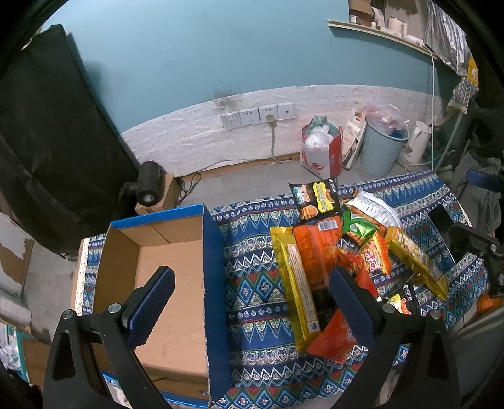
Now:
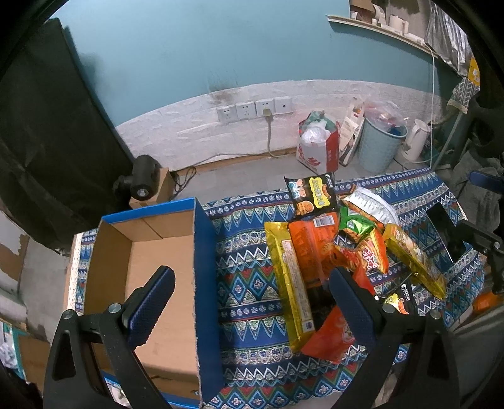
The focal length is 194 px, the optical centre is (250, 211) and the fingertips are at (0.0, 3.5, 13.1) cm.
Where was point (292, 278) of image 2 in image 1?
[297, 281]
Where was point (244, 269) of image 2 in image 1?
[251, 273]
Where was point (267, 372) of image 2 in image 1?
[273, 372]
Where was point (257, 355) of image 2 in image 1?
[264, 356]
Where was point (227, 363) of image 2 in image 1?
[235, 364]
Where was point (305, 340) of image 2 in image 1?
[311, 341]
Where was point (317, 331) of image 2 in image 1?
[322, 331]
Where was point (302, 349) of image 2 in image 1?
[307, 349]
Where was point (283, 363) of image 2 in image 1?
[289, 363]
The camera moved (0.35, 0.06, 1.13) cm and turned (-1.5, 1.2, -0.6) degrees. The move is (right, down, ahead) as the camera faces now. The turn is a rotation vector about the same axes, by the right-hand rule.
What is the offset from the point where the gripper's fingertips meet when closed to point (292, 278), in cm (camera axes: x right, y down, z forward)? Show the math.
Same point in image 1: (297, 281)
Lens distortion: small
Corrected for the turn = (297, 281) rotated by (1.5, -1.2, 0.6) degrees = (292, 275)
Disparity in y = 275 − 278 = -3 px, too small to triangulate
Estimated depth ≈ 27.8 cm
Right of the camera ≈ 6.3 cm
Down from the camera ≈ 10.3 cm
From the fingertips = (right, down, depth) − fingertips = (6.3, 10.3, 27.8) − (0.0, 3.5, 13.1) = (6.3, 6.8, 14.7) cm
Would the fingertips close on that exact spot? no
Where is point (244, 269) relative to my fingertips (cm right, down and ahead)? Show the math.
Same point in image 1: (251, 273)
Lens distortion: small
Corrected for the turn = (251, 273) rotated by (1.5, -1.2, 0.6) degrees = (246, 267)
Disparity in x = 246 − 244 = 2 px, too small to triangulate
Estimated depth ≈ 31.9 cm
Right of the camera ≈ -1.0 cm
Down from the camera ≈ 9.9 cm
From the fingertips = (right, down, depth) − fingertips = (-1.0, 9.9, 31.9) − (0.0, 3.5, 13.1) = (-1.0, 6.4, 18.8) cm
Would the fingertips close on that exact spot? no
